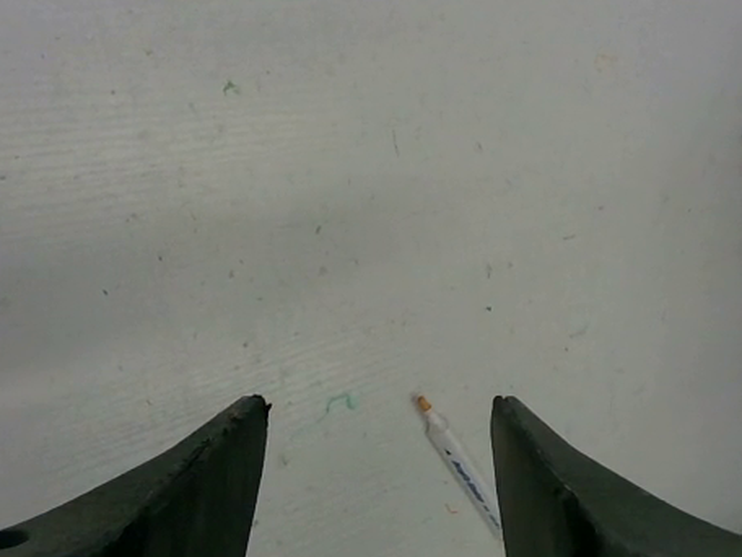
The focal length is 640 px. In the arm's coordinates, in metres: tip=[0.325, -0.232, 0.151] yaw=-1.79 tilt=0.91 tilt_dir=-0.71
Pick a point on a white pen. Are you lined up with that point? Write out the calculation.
White pen: at (438, 430)
Where the gripper would land if lowered straight down: (223, 332)
Offset right in the image ≈ 0.111 m
Offset up in the image ≈ -0.059 m
Image right, in the arm's axes = (cos(yaw), sin(yaw)) = (cos(-1.79), sin(-1.79)) = (-0.217, -0.976)
Image up, in the arm's axes = (-sin(yaw), cos(yaw)) = (0.976, -0.217)
Move = offset right × image right + offset up × image up = 0.111 × (-0.217, -0.976) + (-0.059) × (0.976, -0.217) = (-0.082, -0.096) m
Goal = tip + move = (0.325, -0.232) + (-0.082, -0.096) = (0.243, -0.328) m
Length of the move = √((-0.082)² + (-0.096)²) = 0.126 m
Lined up (within 0.02 m)? 0.126 ≥ 0.02, so no
